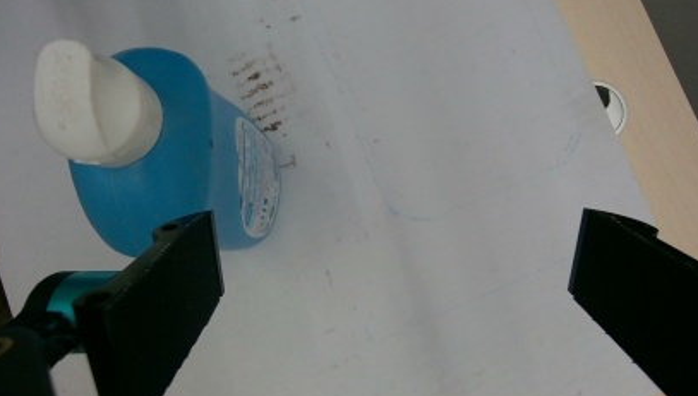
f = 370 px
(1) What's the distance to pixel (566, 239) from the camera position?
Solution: Roughly 0.297 m.
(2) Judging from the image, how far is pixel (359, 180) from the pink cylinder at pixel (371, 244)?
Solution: I can't answer that: there isn't a pink cylinder in the photo.
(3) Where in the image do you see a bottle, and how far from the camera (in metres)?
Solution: (175, 170), 0.133 m
